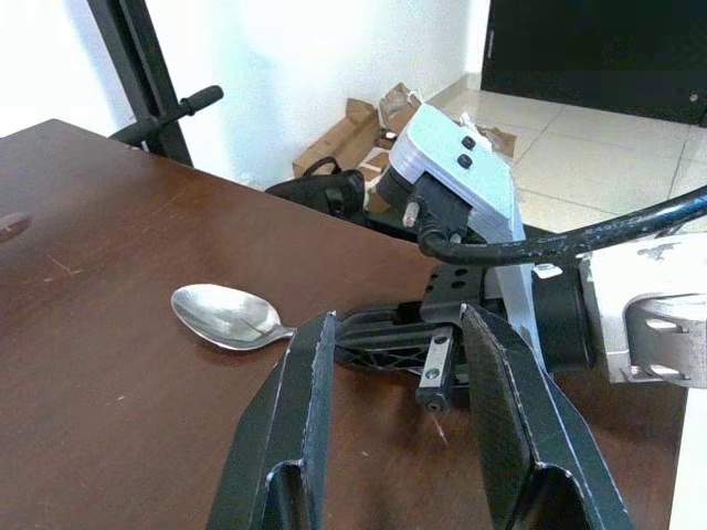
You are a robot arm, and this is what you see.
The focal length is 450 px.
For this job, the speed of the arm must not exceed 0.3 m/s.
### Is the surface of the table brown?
Yes, the surface of the table is brown.

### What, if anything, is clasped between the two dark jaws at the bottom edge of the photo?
Nothing visible

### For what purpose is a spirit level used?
Checking whether surfaces are level or plumb

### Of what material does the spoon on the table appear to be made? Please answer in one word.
Metal

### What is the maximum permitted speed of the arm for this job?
The maximum permitted speed of the arm is 0.3 m/s.

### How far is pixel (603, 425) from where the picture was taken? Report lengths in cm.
Approx. 22.0 cm

